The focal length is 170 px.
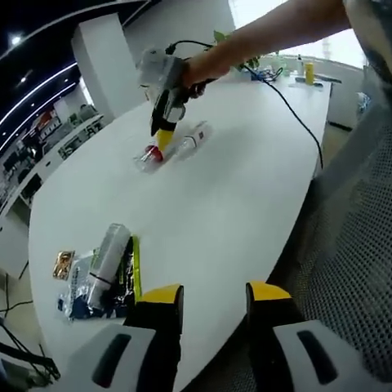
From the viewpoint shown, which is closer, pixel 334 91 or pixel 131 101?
pixel 334 91

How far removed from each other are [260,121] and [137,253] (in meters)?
0.397

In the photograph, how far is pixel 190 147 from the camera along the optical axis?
357 mm

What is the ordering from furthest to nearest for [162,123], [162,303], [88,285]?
[162,123] → [88,285] → [162,303]

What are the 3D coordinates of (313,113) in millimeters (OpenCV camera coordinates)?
(328, -246, 372)

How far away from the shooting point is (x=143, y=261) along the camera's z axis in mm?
205

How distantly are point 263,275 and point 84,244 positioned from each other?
0.295m

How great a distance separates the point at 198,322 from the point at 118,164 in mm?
417

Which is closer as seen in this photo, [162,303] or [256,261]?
[162,303]

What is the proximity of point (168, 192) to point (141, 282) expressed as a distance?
0.150 meters

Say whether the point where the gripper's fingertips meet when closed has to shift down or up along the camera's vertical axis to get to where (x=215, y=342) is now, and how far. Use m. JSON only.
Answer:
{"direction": "down", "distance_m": 0.078}

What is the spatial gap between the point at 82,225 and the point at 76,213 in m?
0.066

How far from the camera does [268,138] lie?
1.052 ft

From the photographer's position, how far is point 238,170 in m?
0.274

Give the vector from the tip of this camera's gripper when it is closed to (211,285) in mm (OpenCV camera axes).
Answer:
(6, 34, 41)

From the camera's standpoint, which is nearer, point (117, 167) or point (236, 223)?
point (236, 223)

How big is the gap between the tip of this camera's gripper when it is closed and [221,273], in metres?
0.056

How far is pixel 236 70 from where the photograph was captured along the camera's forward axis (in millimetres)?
878

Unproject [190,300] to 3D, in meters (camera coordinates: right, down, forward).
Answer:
(-0.008, 0.107, 0.156)

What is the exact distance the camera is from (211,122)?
0.449 m

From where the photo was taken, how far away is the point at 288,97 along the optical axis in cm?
50.4

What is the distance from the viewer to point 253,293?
8.5 cm

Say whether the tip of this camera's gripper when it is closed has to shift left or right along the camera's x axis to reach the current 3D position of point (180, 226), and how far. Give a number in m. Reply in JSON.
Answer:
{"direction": "left", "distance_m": 0.029}

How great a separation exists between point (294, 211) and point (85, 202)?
1.403ft

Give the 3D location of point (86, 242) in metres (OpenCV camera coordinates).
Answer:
(-0.202, 0.079, 0.263)

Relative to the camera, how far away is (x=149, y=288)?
177mm

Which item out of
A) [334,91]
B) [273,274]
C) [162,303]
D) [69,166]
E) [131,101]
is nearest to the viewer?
[162,303]
